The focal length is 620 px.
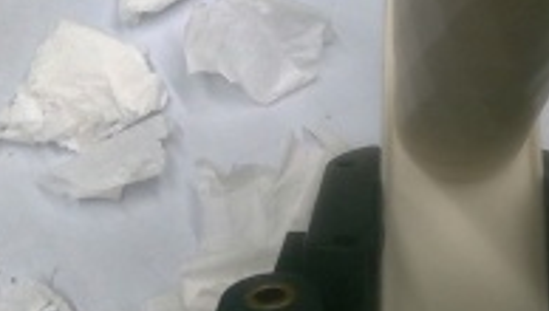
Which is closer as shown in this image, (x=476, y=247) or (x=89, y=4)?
(x=476, y=247)

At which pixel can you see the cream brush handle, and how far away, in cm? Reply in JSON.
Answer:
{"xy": [462, 270], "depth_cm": 8.5}

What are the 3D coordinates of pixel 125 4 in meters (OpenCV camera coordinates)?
(-0.065, -0.069, 0.304)

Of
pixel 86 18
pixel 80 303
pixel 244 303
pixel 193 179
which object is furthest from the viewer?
pixel 86 18

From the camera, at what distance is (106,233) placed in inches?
9.30

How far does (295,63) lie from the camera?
293 millimetres

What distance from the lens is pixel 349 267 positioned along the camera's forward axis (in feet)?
0.253

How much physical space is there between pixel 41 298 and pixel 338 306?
0.168 metres

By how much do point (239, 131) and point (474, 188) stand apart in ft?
0.601

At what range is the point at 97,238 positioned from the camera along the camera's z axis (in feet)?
0.771

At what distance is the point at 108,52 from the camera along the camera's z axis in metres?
0.286

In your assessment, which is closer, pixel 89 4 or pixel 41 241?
pixel 41 241

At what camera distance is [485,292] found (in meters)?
0.083

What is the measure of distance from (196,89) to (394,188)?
7.68 inches

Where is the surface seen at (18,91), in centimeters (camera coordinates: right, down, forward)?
(-9.9, -2.5, 27.1)

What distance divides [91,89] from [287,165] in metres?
0.086

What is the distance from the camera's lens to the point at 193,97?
0.908 feet

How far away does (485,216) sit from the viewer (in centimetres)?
8.8
